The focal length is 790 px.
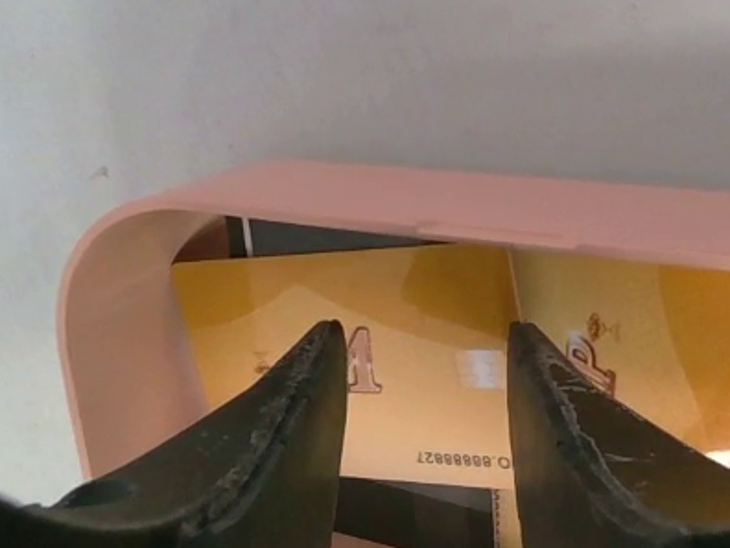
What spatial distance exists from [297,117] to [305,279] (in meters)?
0.039

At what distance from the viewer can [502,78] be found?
15.2 centimetres

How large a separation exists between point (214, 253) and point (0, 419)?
137mm

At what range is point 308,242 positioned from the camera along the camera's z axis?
0.522 feet

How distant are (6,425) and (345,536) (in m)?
0.131

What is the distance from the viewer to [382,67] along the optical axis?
16.3cm

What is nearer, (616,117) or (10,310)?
(616,117)

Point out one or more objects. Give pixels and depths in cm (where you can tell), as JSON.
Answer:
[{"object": "black card", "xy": [314, 240]}, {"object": "salmon-pink tray", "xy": [609, 214], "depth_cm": 12.5}, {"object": "yellow-orange card", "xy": [441, 299], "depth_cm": 15.1}]

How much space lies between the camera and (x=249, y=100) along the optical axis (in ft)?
0.592

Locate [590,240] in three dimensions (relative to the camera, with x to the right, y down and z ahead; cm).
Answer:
(3.2, -0.5, 11.1)

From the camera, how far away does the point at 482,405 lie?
155 mm

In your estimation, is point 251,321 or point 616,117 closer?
point 616,117

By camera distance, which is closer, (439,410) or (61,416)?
(439,410)

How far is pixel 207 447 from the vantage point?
90 millimetres

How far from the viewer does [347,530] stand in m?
0.194

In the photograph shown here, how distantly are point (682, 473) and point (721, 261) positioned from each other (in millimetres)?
39

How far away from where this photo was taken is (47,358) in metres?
0.243

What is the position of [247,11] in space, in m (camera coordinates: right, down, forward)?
(-0.025, -0.057, 0.173)
